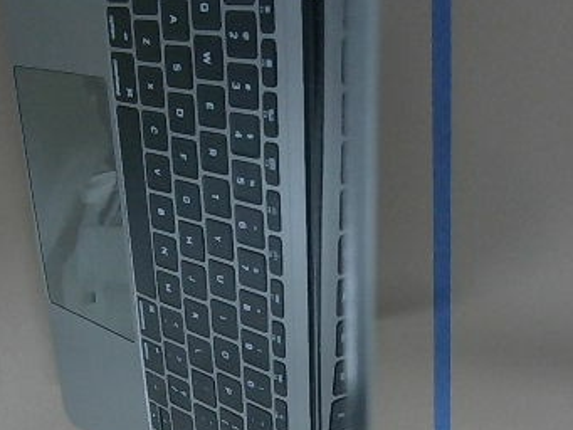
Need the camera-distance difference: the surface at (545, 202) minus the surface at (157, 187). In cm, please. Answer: 5.8
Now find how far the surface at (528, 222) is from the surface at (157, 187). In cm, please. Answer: 19.8
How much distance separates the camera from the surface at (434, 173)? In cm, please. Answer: 41.3
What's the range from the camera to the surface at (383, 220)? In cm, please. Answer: 42.2
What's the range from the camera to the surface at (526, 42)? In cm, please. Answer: 39.1
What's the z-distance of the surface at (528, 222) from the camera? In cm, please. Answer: 41.5
